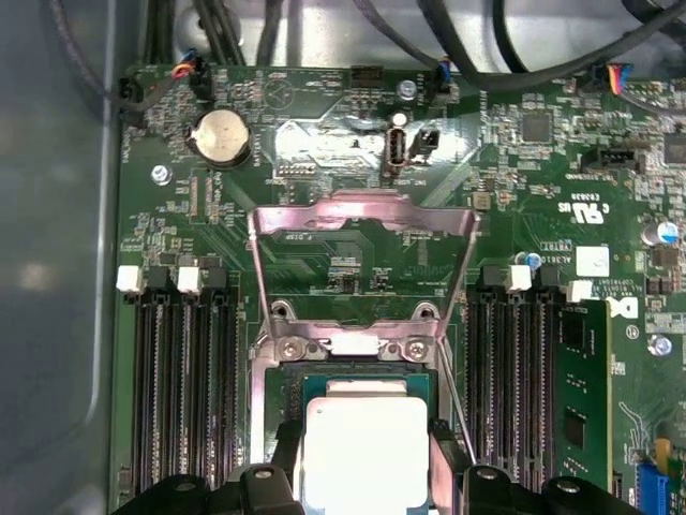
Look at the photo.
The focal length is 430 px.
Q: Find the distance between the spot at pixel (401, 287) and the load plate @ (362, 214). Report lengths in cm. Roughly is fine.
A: 6 centimeters
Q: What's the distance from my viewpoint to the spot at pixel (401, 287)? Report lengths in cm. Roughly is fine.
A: 16 centimeters
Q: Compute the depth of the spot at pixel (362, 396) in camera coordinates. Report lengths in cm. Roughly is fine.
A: 15 centimeters
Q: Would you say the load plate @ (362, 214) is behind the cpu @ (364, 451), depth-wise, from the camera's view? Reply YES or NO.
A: NO
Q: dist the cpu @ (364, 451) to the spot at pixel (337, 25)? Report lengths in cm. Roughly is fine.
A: 17 centimeters
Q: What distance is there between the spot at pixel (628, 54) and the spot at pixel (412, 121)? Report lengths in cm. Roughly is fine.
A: 10 centimeters
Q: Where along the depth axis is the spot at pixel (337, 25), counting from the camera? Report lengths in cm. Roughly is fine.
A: 18 centimeters
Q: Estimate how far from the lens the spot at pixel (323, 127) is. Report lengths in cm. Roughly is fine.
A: 17 centimeters
